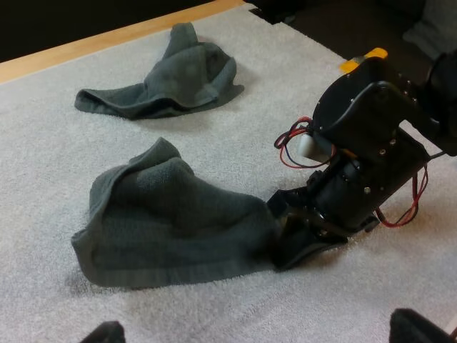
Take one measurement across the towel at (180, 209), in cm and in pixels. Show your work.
Real size: about 15.6 cm
Opposite edges: (89, 219), (263, 201)
Apparent size = sqrt((263 - 89)^2 + (219 - 201)^2) = 175 px
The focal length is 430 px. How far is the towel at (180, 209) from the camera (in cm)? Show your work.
Distance = focal length * real size / apparent size = 430 * 15.6 / 175 = 38.3 cm
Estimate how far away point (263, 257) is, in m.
0.398
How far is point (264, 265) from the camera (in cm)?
39.5
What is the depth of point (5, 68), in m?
0.500
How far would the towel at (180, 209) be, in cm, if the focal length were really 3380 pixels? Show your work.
Distance = focal length * real size / apparent size = 3380 * 15.6 / 175 = 301.3 cm
